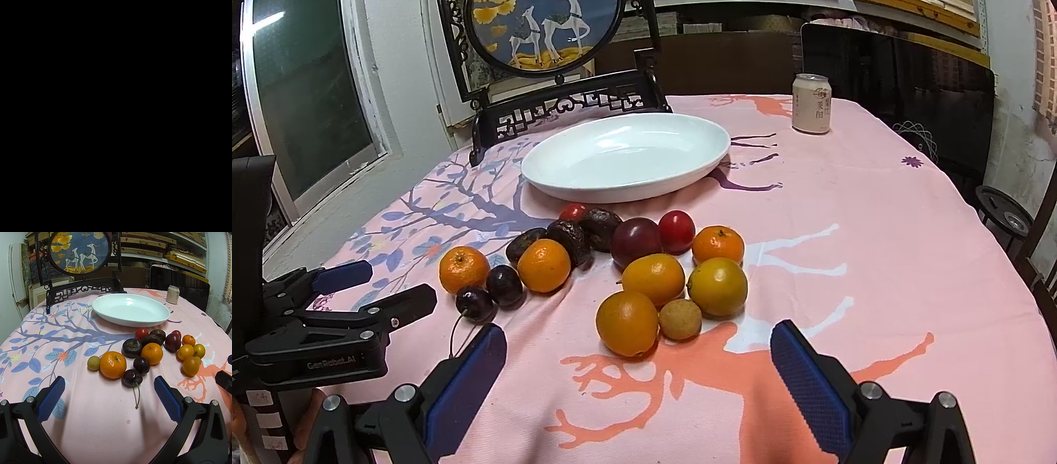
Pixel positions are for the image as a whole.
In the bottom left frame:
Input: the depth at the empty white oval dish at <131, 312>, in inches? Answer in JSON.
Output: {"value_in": 13.9}
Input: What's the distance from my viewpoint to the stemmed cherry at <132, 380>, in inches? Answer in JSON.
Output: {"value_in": 6.1}
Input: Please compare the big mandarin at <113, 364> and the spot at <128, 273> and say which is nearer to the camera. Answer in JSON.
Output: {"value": "big mandarin at <113, 364>"}
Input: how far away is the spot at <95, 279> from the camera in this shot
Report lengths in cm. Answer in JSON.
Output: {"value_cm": 45.4}
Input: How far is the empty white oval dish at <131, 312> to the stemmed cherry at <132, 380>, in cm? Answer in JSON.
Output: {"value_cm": 26.0}
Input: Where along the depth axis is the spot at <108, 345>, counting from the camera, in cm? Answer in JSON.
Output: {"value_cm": 23.6}
